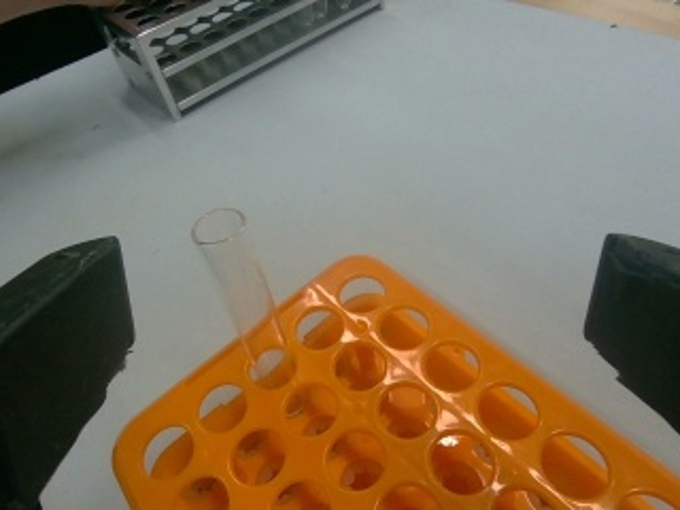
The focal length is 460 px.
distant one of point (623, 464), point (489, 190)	point (489, 190)
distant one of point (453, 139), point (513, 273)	point (453, 139)
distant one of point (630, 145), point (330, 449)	point (630, 145)
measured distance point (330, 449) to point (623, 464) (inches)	3.3
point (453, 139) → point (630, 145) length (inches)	4.2
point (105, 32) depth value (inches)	15.2
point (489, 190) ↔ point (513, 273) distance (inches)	2.5
